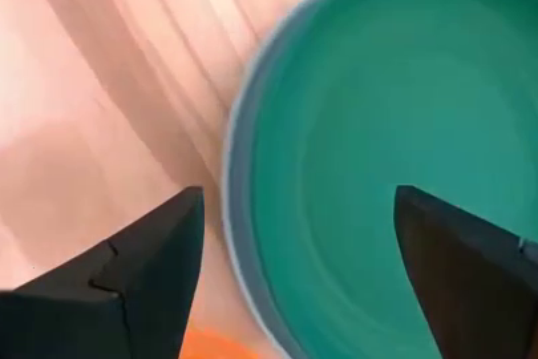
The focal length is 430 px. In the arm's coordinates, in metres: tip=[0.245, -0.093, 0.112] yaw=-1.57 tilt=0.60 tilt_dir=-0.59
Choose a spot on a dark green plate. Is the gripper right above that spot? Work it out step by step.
Dark green plate: at (443, 125)
Where the gripper would land: (203, 191)
Offset right in the picture ~ 0.136 m
Offset up in the picture ~ 0.037 m
Picture right, in the arm's axes = (cos(yaw), sin(yaw)) = (cos(-1.57), sin(-1.57)) = (0.001, -1.000)
Picture up, in the arm's axes = (-sin(yaw), cos(yaw)) = (1.000, 0.001)
Move = offset right * picture right + offset up * picture up = 0.136 * (0.001, -1.000) + 0.037 * (1.000, 0.001) = (0.037, -0.136) m
New position = tip + move = (0.245, -0.093) + (0.037, -0.136) = (0.282, -0.229) m
Distance to move = sqrt(0.037**2 + (-0.136)**2) = 0.141 m
Lined up (within 0.02 m)? 0.141 >= 0.02, so no
